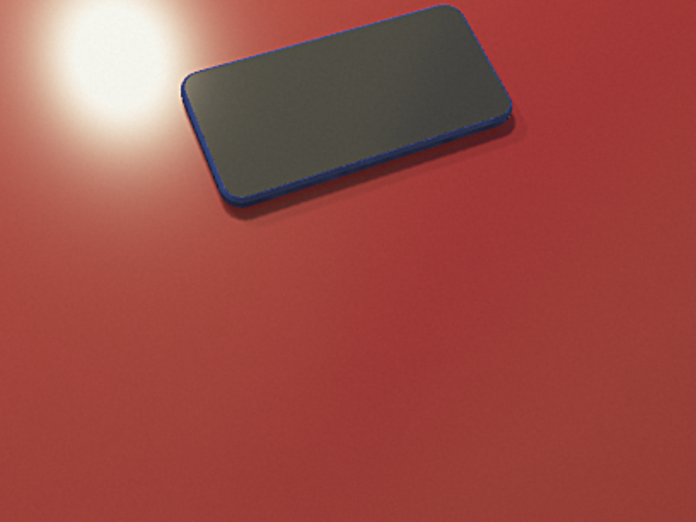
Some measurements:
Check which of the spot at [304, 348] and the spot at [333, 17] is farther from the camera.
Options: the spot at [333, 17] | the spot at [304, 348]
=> the spot at [333, 17]
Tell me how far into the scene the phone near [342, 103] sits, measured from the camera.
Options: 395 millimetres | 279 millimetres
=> 395 millimetres
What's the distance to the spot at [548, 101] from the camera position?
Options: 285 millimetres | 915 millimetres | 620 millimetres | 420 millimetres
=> 420 millimetres
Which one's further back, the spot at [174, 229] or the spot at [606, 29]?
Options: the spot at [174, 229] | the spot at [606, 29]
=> the spot at [606, 29]
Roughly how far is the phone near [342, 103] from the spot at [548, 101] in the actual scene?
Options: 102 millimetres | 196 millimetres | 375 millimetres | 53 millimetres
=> 102 millimetres
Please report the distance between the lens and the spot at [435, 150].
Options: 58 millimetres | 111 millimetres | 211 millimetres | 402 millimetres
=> 402 millimetres
